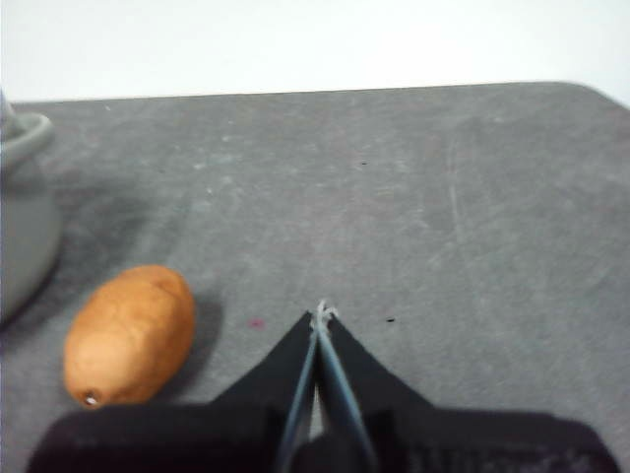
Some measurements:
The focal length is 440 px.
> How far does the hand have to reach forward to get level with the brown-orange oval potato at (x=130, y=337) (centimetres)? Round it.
7 centimetres
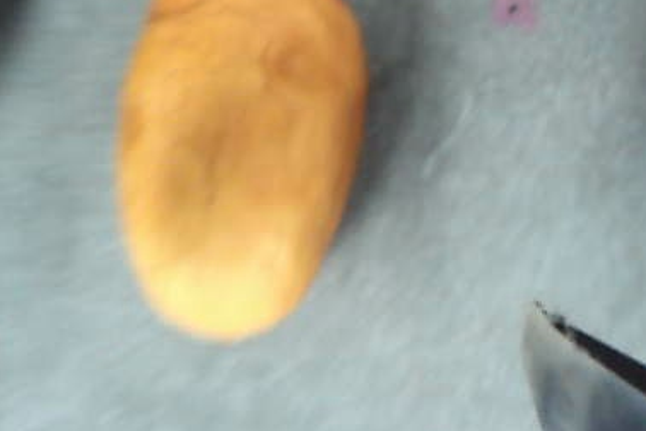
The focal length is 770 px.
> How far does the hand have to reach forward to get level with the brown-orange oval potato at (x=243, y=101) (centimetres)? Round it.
4 centimetres
